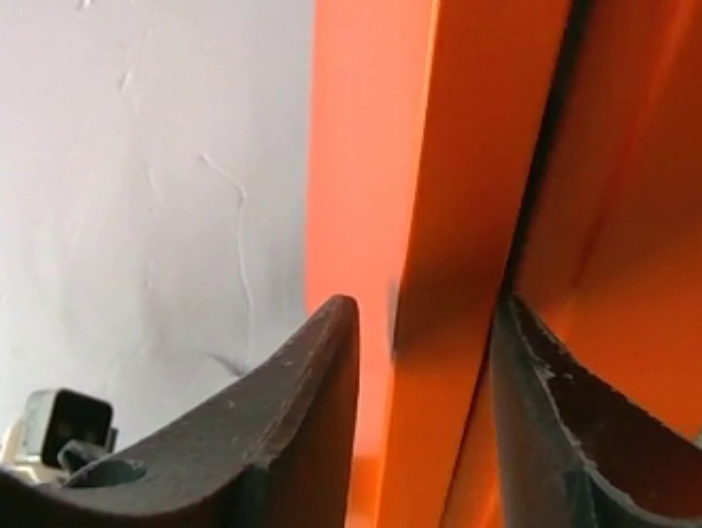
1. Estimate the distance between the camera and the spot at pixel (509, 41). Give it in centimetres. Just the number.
9.8
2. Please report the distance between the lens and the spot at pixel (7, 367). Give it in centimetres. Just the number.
57.0
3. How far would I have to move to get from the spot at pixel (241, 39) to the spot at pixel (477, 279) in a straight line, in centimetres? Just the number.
40.9
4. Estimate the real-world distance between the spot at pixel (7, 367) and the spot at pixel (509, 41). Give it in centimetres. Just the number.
53.7
